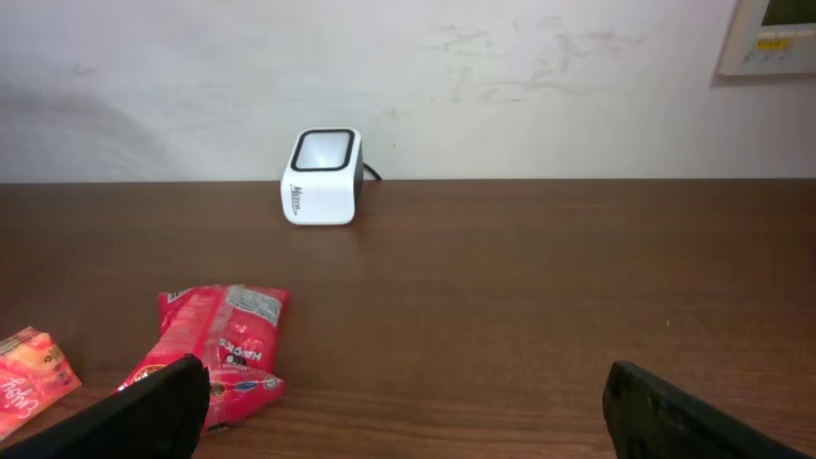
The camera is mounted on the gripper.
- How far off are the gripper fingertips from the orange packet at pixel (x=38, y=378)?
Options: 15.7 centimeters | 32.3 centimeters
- 32.3 centimeters
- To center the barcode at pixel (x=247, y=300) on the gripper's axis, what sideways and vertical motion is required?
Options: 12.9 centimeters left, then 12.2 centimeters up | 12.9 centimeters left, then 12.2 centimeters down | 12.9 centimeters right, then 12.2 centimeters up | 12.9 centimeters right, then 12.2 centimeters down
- 12.9 centimeters left, then 12.2 centimeters down
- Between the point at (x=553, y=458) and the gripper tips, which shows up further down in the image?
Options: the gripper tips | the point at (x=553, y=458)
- the point at (x=553, y=458)
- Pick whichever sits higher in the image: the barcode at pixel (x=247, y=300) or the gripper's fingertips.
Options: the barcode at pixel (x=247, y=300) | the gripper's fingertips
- the barcode at pixel (x=247, y=300)
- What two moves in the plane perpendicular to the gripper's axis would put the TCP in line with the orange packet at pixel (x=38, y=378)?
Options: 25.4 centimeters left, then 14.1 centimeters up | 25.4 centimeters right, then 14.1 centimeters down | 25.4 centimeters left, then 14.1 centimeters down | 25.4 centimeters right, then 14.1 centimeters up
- 25.4 centimeters left, then 14.1 centimeters down
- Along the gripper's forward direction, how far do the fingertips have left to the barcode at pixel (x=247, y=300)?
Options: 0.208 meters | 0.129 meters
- 0.208 meters
